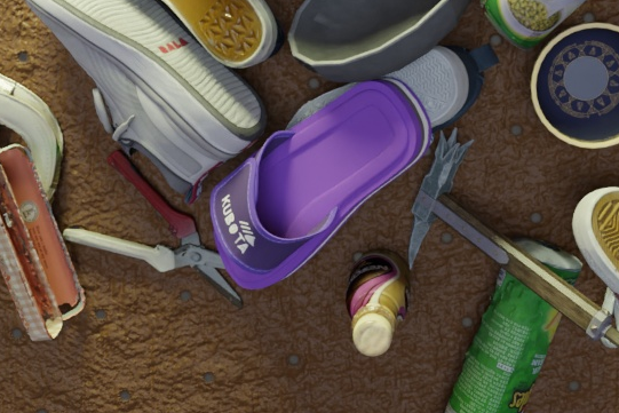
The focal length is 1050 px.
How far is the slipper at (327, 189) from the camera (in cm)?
91.7
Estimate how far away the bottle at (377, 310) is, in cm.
94.7
